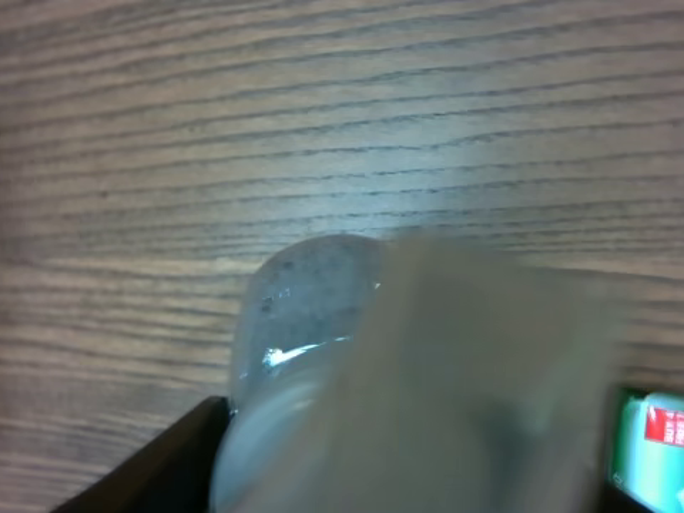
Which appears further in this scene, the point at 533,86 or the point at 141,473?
the point at 533,86

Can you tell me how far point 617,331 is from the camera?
0.176 metres

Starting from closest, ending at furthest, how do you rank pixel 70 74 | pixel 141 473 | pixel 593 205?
pixel 141 473
pixel 593 205
pixel 70 74

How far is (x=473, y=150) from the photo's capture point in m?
0.182

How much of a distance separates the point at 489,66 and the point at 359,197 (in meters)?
0.073

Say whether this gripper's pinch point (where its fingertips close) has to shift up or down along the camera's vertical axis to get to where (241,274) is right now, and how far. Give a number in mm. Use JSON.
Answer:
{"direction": "up", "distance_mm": 27}

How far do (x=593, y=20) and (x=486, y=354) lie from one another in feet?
0.445

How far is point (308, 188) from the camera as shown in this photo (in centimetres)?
18.9

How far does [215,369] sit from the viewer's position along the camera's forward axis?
0.195 m

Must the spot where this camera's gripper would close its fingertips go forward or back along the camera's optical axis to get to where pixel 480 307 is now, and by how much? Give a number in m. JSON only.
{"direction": "forward", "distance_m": 0.084}

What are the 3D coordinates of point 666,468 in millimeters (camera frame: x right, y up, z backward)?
(109, -71, -152)

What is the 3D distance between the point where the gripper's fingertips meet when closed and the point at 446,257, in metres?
0.102

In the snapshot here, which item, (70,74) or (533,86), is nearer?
(533,86)

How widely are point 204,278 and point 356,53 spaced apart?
0.112 m

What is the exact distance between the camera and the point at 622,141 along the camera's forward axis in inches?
6.89

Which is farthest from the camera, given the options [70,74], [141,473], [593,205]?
[70,74]

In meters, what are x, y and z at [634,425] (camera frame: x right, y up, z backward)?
(0.101, -0.059, -0.157)

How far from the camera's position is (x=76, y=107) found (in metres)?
0.201

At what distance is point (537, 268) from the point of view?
0.588 ft

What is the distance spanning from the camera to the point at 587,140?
17.6 cm

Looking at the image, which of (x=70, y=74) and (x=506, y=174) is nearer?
(x=506, y=174)

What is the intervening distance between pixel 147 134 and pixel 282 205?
0.218 feet

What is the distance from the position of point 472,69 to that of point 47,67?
0.182 m

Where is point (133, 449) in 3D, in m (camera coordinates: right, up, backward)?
(-0.090, -0.083, -0.199)

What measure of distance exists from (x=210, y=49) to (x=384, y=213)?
0.330 ft

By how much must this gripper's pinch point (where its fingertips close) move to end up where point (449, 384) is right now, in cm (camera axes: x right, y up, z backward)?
(4.1, -1.5, -8.5)

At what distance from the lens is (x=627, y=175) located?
175 millimetres
